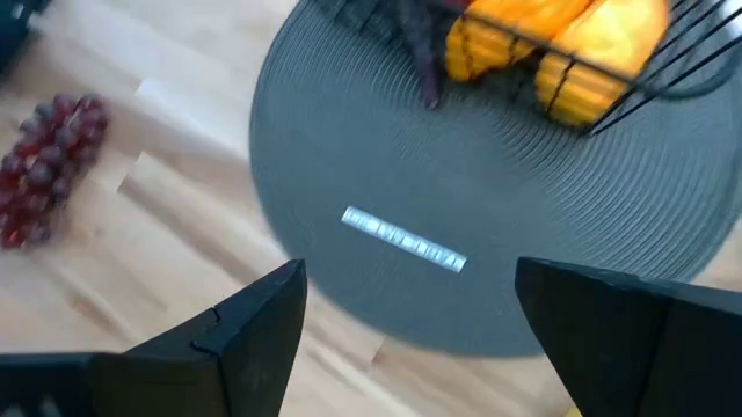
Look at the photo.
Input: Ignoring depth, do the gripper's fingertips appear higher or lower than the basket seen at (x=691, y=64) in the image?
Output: lower
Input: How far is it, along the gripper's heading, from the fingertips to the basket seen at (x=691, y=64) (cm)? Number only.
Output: 19.1
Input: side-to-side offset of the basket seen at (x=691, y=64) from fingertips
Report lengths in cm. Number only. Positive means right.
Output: 21.3
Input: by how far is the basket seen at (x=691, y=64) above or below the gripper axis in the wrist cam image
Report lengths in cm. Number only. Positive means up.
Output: 5.9
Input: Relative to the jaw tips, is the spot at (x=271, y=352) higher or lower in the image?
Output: lower
